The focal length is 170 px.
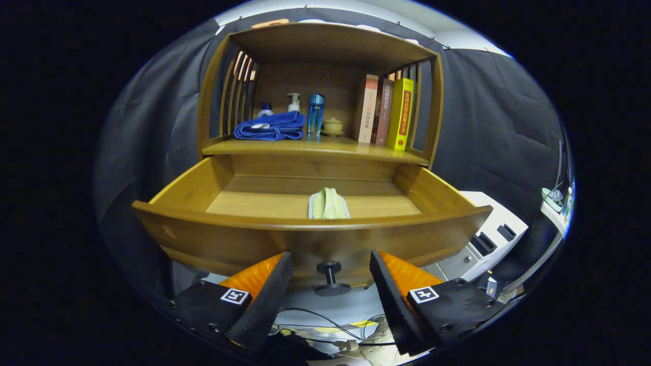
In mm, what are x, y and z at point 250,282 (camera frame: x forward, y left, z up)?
(86, 53, -72)

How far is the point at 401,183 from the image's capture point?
18.85 inches

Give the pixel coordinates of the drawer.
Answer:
(305, 203)

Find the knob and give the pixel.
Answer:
[330, 277]

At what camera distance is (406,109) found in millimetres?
418

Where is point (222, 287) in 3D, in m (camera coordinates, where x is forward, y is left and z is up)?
(0.065, 0.063, -0.066)

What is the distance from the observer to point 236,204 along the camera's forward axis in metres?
0.33

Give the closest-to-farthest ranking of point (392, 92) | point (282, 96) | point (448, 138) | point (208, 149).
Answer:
point (208, 149)
point (392, 92)
point (282, 96)
point (448, 138)

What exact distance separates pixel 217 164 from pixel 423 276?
17.72 inches

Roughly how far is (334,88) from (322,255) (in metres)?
0.69

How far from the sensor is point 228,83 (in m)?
0.29

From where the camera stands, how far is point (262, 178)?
45.9cm

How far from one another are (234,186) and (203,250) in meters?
0.30

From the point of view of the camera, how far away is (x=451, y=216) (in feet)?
0.53

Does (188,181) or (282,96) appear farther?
(282,96)

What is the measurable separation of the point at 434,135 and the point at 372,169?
224 millimetres

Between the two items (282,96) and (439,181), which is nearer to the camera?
(439,181)

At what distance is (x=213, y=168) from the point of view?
0.32 meters

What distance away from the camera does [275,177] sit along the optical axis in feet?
1.56
